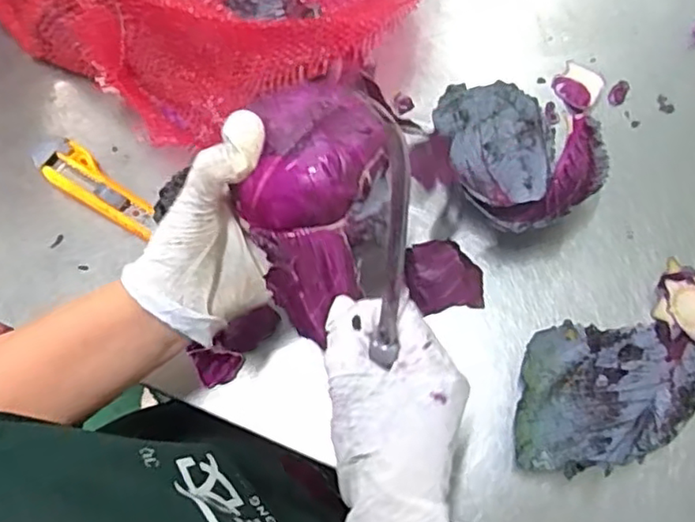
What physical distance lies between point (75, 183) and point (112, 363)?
0.707 feet

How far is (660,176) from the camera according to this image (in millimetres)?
518

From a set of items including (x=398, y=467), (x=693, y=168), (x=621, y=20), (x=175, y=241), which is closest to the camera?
(x=398, y=467)

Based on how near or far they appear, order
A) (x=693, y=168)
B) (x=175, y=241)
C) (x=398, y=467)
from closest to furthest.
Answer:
(x=398, y=467), (x=175, y=241), (x=693, y=168)

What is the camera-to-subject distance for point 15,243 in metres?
0.527

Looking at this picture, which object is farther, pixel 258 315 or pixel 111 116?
pixel 111 116

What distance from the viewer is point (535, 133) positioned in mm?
518

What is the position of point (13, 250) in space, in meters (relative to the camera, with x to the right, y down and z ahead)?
(-0.279, -0.009, 0.525)

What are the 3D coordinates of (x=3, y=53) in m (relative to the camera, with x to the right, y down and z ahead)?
(-0.323, -0.195, 0.591)

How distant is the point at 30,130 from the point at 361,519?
0.458 meters

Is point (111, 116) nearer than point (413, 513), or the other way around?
point (413, 513)

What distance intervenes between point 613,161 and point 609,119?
0.127 feet

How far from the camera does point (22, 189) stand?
0.538 metres

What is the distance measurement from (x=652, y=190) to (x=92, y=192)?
1.518 ft

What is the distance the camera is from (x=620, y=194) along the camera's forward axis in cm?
51.2

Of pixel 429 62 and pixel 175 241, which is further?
pixel 429 62

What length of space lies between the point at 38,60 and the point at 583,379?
0.548 meters

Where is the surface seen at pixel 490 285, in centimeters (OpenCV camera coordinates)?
(11.2, 1.9, 49.1)

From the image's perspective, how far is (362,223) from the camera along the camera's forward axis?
36.4cm

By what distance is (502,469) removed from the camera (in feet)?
1.459

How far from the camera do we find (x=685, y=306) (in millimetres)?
452

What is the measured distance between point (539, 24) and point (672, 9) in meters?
0.125

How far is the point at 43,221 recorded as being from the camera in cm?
53.0
